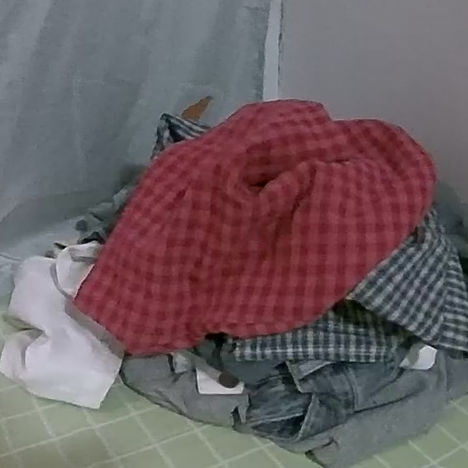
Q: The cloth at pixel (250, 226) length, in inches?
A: 11.8
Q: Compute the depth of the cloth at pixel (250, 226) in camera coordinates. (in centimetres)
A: 47.7
